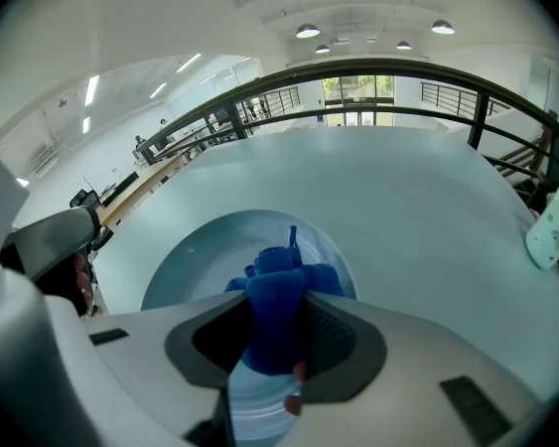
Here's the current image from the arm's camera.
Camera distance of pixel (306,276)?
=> about 0.109 metres
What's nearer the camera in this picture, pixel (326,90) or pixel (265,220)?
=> pixel (265,220)
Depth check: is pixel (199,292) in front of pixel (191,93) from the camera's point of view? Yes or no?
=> yes
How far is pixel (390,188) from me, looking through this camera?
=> about 0.227 metres
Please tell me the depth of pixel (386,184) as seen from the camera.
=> about 0.236 metres
